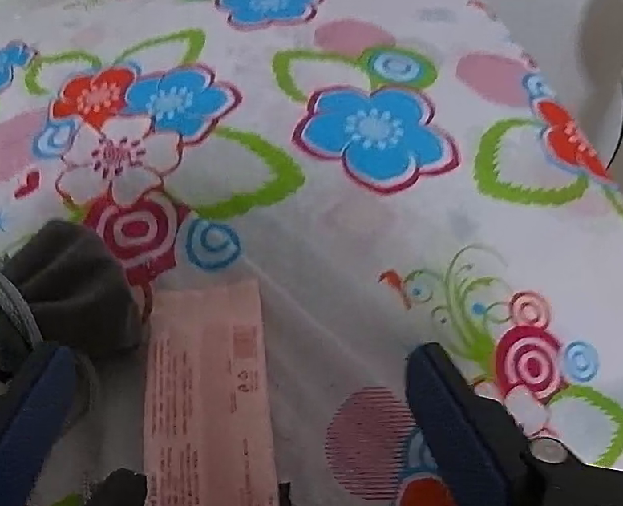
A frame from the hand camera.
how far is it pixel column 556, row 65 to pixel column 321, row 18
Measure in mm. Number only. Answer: 516
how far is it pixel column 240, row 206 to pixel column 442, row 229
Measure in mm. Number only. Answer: 85
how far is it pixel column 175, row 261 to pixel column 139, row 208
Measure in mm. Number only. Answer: 36
